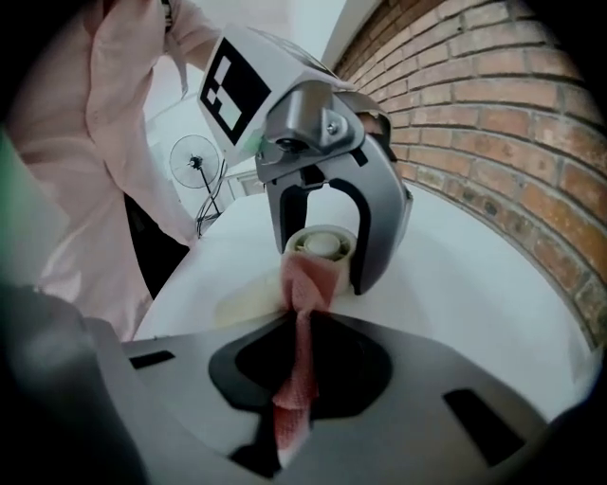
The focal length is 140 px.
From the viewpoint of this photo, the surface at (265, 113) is 7.5 centimetres away.
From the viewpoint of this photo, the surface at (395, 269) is 14.9 centimetres away.
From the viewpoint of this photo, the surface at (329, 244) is 12.8 centimetres away.
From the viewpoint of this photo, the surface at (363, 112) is 8.5 centimetres away.
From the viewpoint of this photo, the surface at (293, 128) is 7.1 centimetres away.
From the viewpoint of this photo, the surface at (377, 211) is 9.6 centimetres away.
